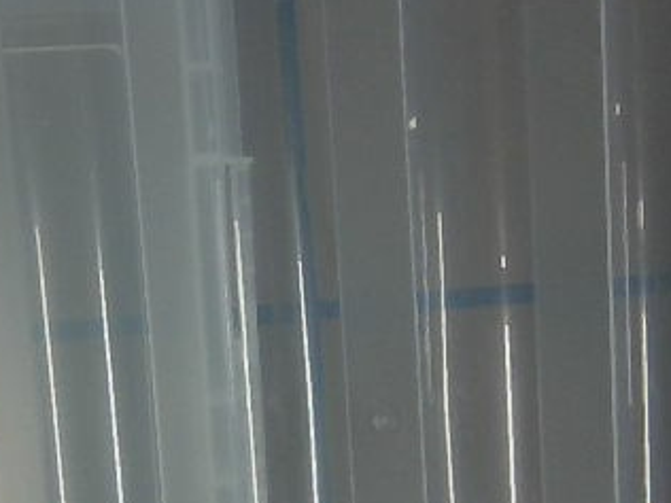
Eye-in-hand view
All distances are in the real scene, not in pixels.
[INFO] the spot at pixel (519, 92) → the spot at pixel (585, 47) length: 4 cm
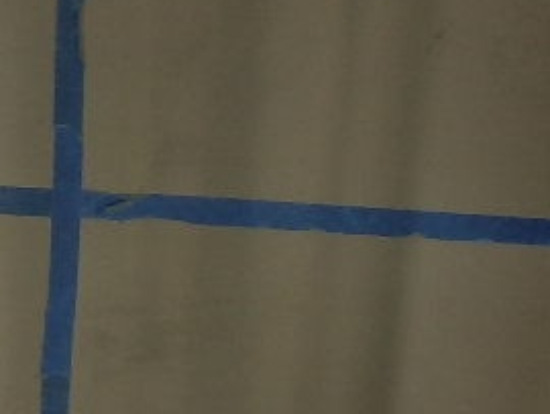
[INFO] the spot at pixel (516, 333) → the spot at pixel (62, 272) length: 16 cm
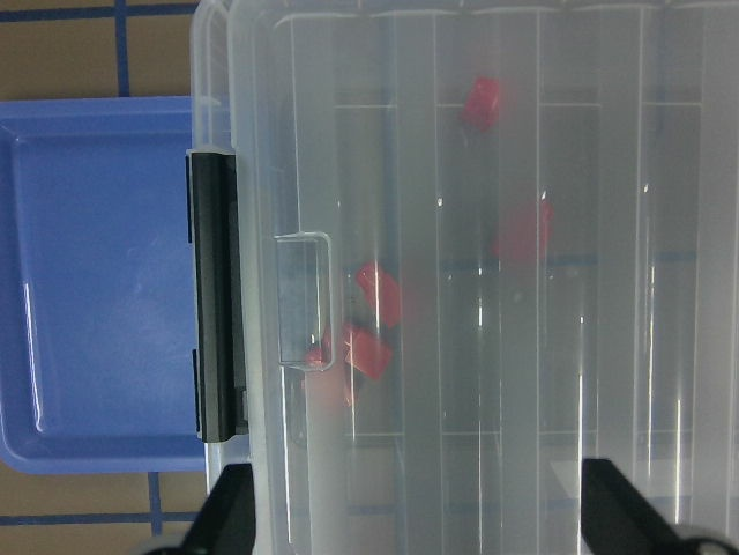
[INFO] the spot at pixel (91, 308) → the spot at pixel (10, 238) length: 9 cm
